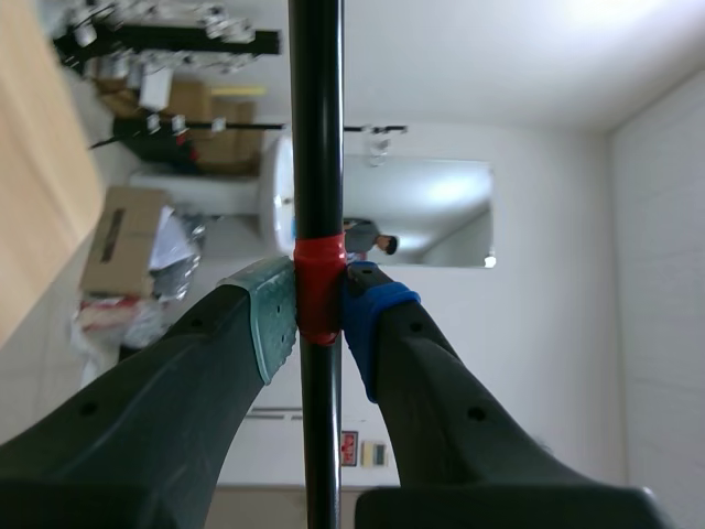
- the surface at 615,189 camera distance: 2.38 m
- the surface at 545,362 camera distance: 2.32 m
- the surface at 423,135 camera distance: 2.43 m
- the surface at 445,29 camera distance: 1.67 m
